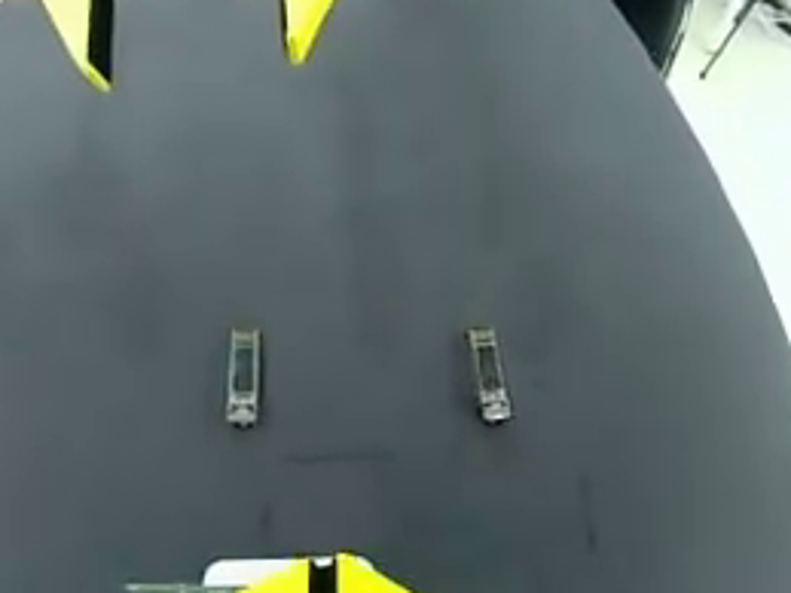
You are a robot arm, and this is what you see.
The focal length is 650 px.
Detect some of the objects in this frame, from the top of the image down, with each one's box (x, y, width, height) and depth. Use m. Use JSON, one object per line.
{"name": "small metal connector", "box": [226, 327, 37, 101], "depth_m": 0.352}
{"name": "small metal connector", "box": [464, 327, 49, 98], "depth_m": 0.341}

